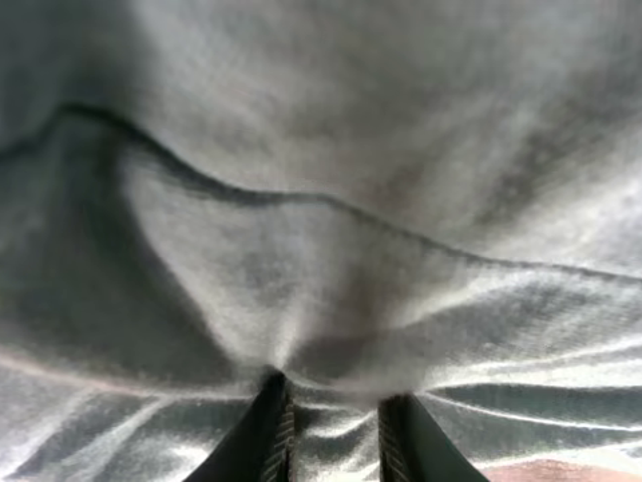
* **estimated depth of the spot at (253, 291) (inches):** 2.7
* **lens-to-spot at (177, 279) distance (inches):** 2.7
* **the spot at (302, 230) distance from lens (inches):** 2.5
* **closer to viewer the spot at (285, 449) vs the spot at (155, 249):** spot at (155, 249)
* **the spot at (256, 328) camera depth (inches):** 2.9
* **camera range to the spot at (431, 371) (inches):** 3.1
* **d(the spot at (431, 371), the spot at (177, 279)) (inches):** 1.9
